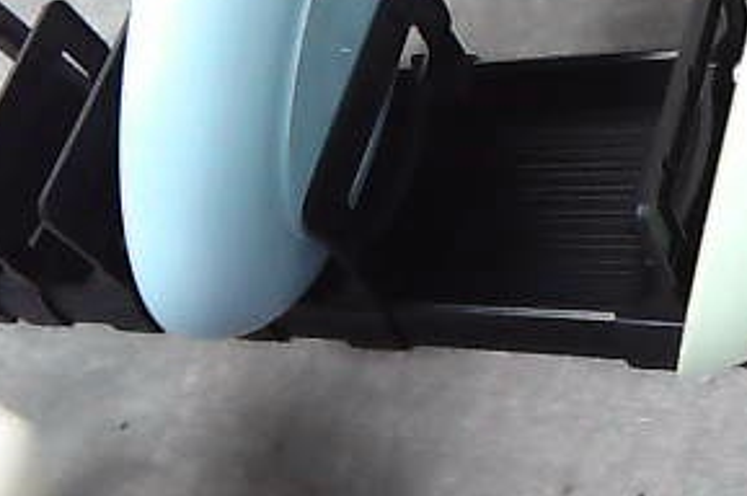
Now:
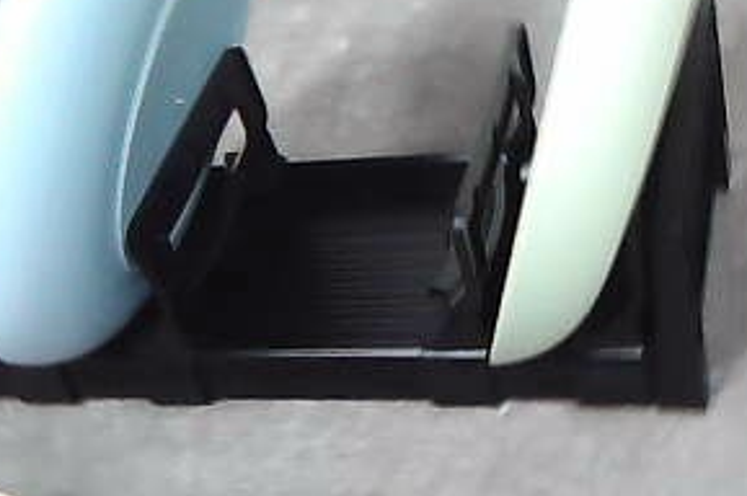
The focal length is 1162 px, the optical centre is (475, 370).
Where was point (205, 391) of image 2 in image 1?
[401, 338]
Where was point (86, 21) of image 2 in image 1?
[217, 49]
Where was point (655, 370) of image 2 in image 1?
out of view
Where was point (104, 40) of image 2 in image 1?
[240, 59]
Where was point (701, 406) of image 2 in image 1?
out of view
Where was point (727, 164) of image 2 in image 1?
out of view
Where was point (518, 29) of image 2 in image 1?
out of view
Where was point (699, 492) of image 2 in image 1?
out of view
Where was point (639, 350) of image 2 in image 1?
out of view
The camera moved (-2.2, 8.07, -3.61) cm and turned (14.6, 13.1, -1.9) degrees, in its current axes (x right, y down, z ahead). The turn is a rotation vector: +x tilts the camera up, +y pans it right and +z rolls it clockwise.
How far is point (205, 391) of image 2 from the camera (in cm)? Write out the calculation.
Same point in image 1: (401, 338)
Lens distortion: small
Without the rotation = (401, 338) rotated by (-14.6, -13.1, 1.9) degrees = (114, 638)
Shift in y = 638 - 391 = 247 px
Pixels from centre = 638 - 370 = 268 px
Depth = (focal length * move down - pixels from centre * move ahead) / shift = (1162 * 8.07 - 268 * (-3.61)) / 247 = (9377.34 - (-967.48)) / 247 = 10344.82 / 247 = 41.9 cm
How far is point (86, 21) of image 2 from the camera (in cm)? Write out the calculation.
Same point in image 1: (217, 49)
Lens distortion: small
Without the rotation = (217, 49) rotated by (-14.6, -13.1, 1.9) degrees = (-60, 328)
Shift in y = 328 - 21 = 307 px
Pixels from centre = 328 - 370 = -42 px
Depth = (focal length * move down - pixels from centre * move ahead) / shift = (1162 * 8.07 - (-42) * (-3.61)) / 307 = (9377.34 - 151.62) / 307 = 9225.72 / 307 = 30.1 cm
